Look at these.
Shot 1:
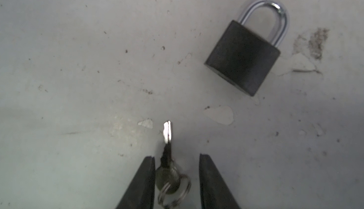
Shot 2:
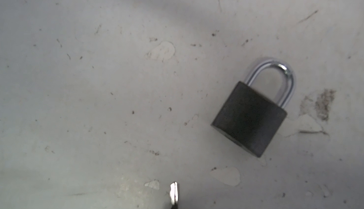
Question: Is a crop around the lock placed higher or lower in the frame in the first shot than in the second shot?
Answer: higher

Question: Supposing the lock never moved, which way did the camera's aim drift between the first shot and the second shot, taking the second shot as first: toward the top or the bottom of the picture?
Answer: the bottom

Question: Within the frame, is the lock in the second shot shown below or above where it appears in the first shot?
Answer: below

